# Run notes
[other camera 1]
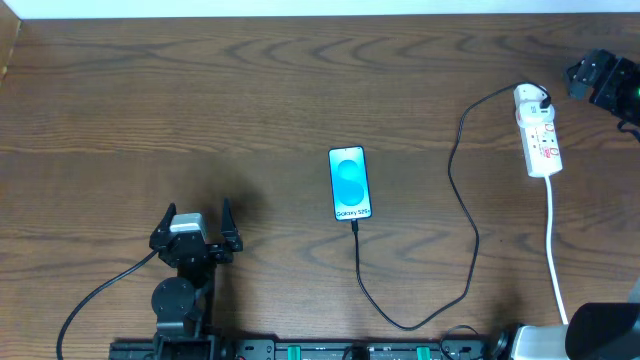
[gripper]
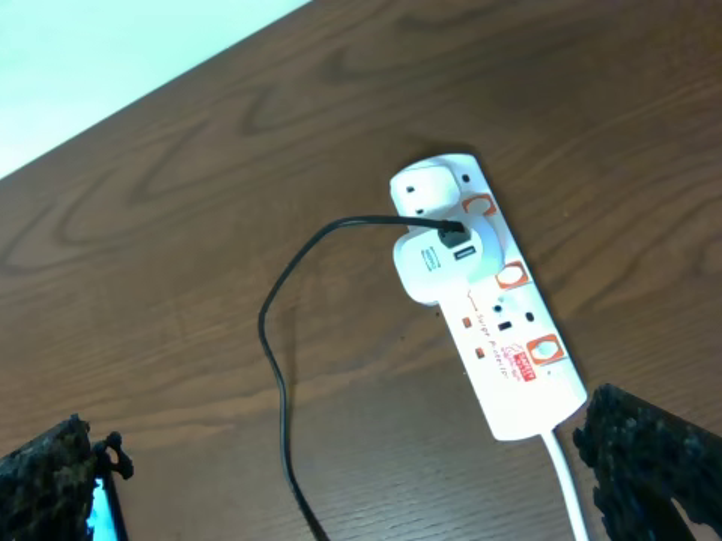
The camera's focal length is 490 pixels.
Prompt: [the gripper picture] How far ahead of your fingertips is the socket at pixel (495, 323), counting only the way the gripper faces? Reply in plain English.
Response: The socket at pixel (495, 323) lies ahead of the gripper tips, along the gripper axis, by 22.0cm.

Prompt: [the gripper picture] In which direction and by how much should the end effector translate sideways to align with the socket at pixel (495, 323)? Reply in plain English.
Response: The side-to-side move that centers the gripper on the socket at pixel (495, 323) is 12.0cm to the right.

